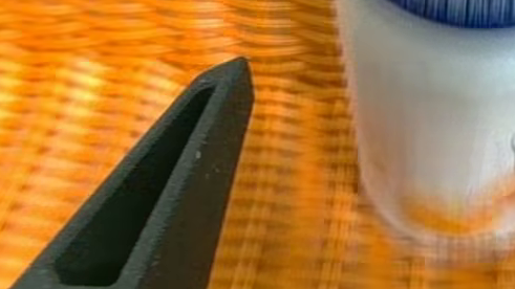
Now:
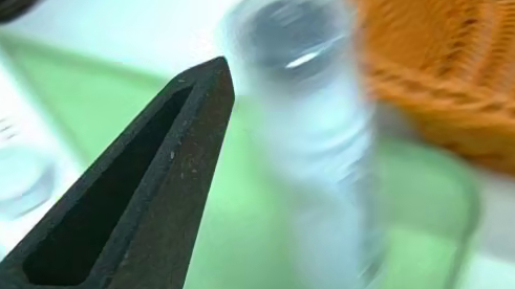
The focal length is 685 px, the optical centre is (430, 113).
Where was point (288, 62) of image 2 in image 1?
out of view
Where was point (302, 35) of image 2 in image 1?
out of view
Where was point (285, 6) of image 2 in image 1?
out of view
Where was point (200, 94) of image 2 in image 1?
on the gripper
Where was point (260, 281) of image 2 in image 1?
out of view
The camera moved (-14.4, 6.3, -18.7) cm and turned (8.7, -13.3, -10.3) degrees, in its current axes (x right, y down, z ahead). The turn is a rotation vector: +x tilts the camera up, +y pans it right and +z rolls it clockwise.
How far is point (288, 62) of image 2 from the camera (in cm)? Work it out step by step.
Match in image 1: out of view, so can't triangulate
Estimated depth: about 19.3 cm
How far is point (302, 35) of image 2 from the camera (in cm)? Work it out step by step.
Match in image 1: out of view, so can't triangulate
Estimated depth: about 19.7 cm
